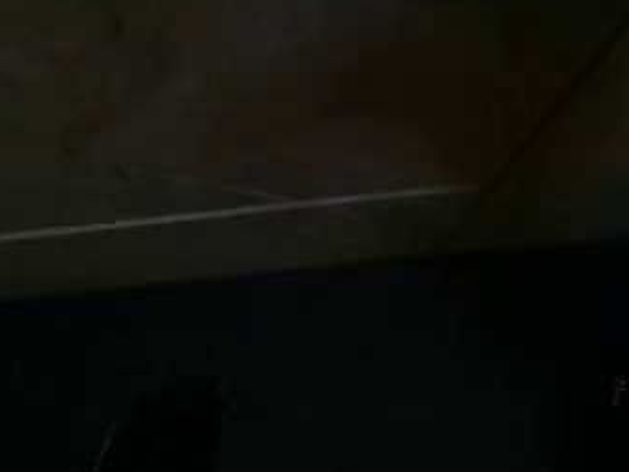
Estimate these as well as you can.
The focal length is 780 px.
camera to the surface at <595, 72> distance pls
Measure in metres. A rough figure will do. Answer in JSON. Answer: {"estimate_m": 0.32}
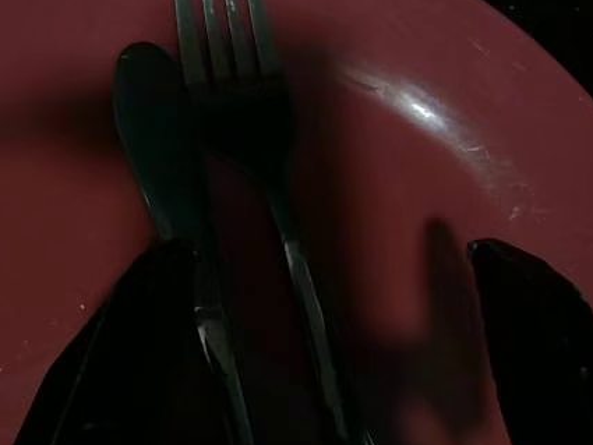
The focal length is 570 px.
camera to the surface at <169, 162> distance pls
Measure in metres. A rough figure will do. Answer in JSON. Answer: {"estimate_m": 0.11}
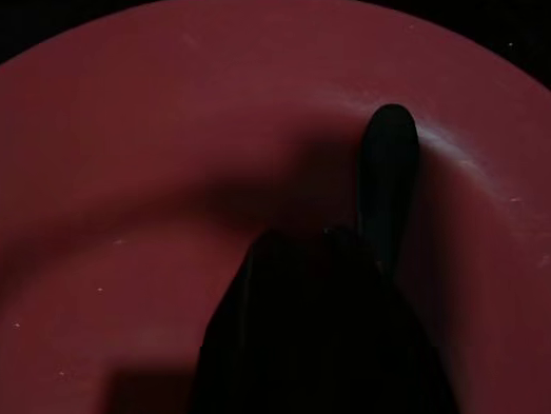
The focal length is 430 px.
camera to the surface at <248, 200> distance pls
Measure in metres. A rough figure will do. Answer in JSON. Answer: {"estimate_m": 0.12}
